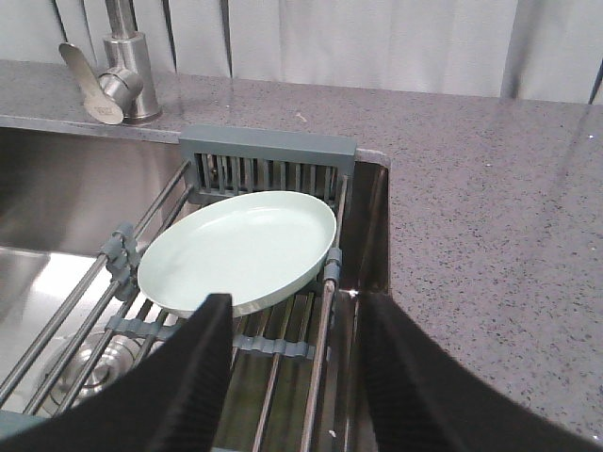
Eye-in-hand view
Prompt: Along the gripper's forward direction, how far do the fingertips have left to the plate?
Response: Approx. 30.3 cm.

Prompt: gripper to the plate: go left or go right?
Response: It's left for the plate.

